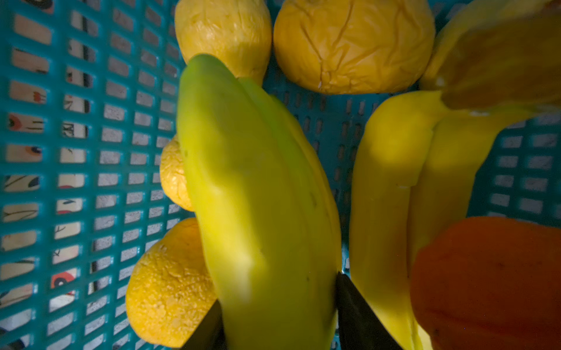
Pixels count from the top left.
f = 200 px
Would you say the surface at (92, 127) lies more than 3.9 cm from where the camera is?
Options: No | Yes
Yes
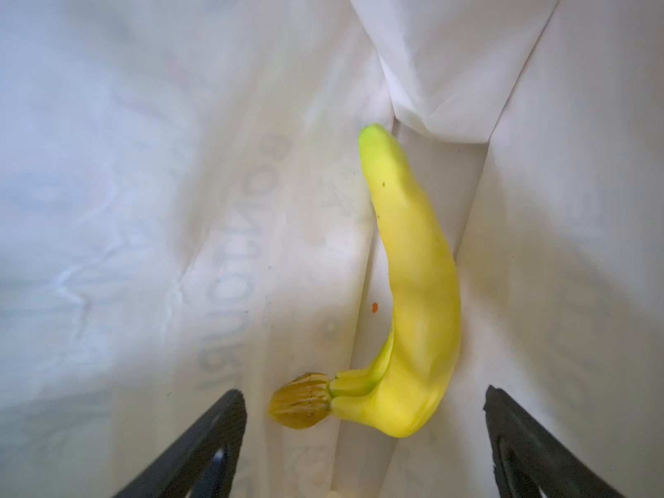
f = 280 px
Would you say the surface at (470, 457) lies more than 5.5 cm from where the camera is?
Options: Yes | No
Yes
